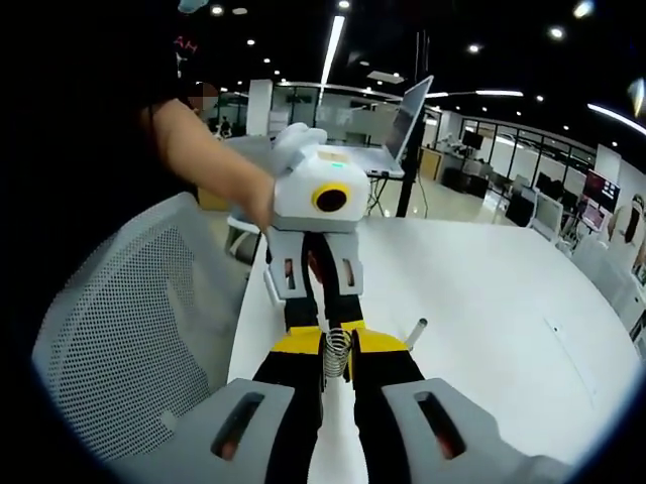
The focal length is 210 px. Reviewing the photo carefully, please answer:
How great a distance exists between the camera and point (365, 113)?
192.35 inches

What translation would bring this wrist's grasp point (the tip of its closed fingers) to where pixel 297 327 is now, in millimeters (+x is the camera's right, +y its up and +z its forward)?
(-29, -1, 14)

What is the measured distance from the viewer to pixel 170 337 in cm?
15.3

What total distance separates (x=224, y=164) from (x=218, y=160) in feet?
0.036

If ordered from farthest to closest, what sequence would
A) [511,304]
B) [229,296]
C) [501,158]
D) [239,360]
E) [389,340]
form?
[501,158], [511,304], [229,296], [239,360], [389,340]

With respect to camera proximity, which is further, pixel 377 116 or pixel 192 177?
pixel 377 116

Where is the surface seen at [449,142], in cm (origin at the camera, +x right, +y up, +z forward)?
(314.4, 255.2, 471.7)

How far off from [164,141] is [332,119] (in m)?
5.645

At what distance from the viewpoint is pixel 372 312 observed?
0.297 m

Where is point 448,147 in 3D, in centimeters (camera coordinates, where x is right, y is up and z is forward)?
(304.2, 235.8, 465.8)

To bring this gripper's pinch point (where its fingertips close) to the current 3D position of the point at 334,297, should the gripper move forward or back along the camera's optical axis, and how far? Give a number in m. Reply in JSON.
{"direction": "forward", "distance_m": 0.040}

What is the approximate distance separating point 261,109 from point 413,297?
6.194 meters

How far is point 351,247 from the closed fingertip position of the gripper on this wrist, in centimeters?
8.7

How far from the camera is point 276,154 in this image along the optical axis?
0.158 metres

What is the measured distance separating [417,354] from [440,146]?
19.661 ft

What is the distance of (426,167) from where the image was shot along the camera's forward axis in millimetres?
4816

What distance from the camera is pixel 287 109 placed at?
16.337ft

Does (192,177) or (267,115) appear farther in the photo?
(267,115)

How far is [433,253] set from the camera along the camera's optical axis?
45.5 cm

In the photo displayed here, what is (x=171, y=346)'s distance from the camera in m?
0.147

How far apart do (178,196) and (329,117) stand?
570.7 cm

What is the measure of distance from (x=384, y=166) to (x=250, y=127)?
5909 millimetres

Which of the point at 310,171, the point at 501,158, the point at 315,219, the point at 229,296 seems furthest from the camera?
the point at 501,158

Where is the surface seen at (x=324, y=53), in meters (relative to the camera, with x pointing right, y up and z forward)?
(-0.189, 4.363, 3.675)

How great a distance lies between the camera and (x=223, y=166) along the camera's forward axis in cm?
21.3

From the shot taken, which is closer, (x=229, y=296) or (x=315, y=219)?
(x=315, y=219)

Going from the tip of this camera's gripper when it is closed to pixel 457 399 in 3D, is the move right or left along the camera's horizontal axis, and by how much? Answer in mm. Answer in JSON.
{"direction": "right", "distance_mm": 34}
